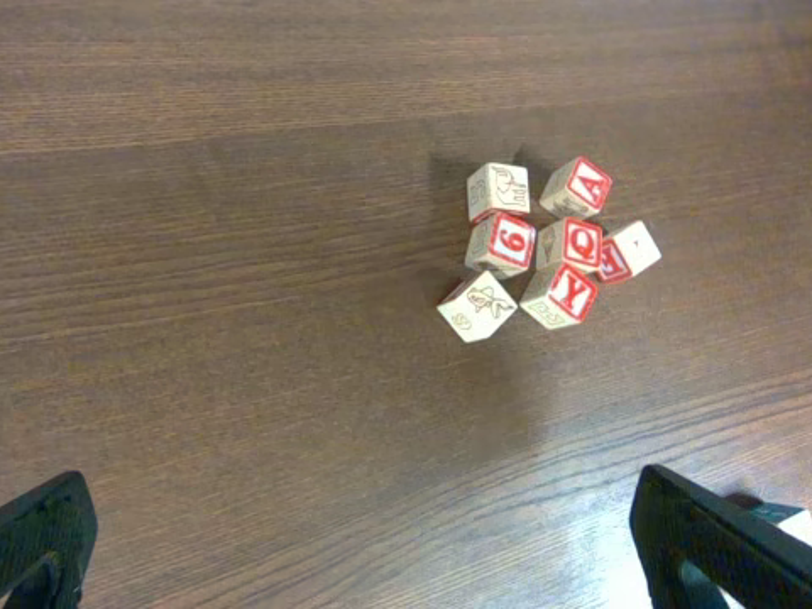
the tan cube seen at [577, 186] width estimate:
3.9 cm
